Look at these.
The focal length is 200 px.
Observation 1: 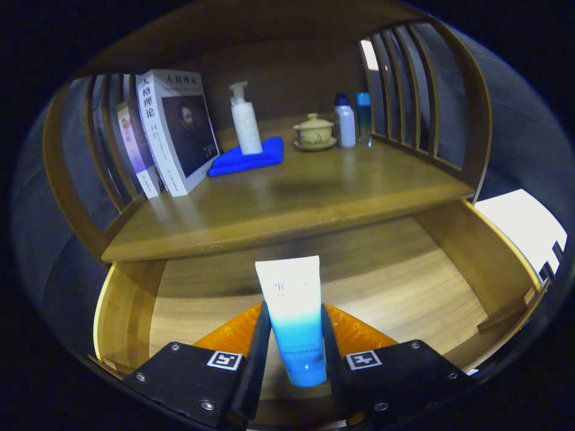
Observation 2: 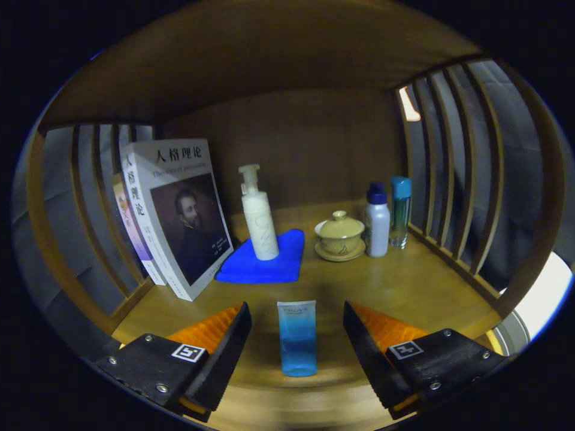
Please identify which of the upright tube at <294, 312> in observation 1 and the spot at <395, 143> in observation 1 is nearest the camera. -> the upright tube at <294, 312> in observation 1
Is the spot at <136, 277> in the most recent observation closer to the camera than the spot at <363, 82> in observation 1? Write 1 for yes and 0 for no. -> 1
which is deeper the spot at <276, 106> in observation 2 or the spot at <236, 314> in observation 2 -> the spot at <276, 106> in observation 2
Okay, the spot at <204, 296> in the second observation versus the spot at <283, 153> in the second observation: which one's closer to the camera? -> the spot at <204, 296> in the second observation
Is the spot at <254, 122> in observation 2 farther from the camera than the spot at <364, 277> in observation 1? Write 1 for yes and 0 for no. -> 1
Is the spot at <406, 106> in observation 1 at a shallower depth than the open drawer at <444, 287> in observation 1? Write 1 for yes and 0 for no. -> 0
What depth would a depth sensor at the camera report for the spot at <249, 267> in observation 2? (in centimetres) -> about 29.8 centimetres
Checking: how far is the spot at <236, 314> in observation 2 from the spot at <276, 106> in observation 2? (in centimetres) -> about 39.7 centimetres
